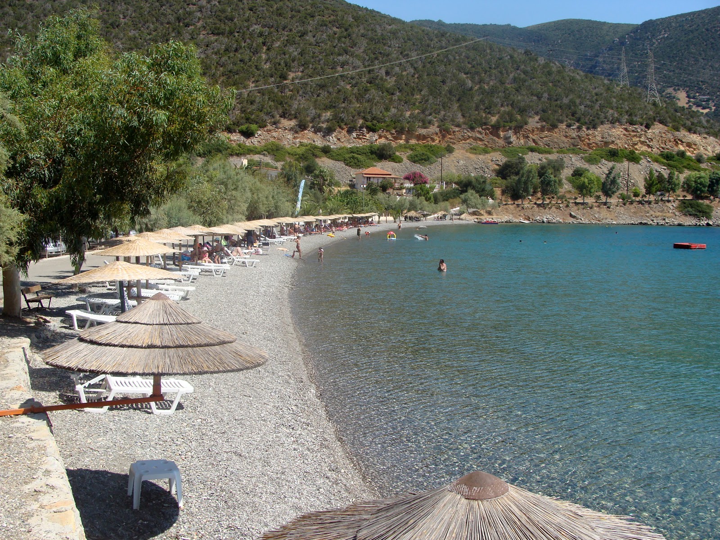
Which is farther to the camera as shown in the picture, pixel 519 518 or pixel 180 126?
pixel 180 126

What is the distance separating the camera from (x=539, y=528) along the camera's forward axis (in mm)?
2721

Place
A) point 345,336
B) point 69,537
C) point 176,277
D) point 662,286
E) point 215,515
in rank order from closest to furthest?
point 69,537 < point 215,515 < point 176,277 < point 345,336 < point 662,286

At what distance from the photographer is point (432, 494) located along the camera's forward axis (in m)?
2.94

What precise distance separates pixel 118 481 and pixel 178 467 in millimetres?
634

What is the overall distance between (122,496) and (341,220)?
60.0 m

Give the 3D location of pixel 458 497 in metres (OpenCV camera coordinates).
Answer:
(0.47, 1.08, 2.80)

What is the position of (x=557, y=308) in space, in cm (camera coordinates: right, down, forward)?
(708, 140, 2119)

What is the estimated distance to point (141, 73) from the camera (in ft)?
33.9

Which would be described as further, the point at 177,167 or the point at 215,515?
the point at 177,167

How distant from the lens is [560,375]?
1249 cm

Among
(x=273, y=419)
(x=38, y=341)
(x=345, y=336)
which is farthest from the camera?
(x=345, y=336)

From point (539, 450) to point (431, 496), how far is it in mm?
6206

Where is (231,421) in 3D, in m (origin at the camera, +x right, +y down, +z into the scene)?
(-1.86, 2.19, 8.52)

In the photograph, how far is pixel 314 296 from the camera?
70.9ft

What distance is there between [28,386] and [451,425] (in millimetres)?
5999

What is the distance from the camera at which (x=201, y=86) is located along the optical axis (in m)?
10.7

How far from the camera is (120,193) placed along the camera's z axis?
1080 centimetres

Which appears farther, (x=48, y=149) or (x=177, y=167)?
(x=177, y=167)

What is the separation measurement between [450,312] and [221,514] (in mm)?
14322

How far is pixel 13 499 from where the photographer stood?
14.8ft

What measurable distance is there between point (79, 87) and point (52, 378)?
5.55 metres

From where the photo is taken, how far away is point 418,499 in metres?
2.98
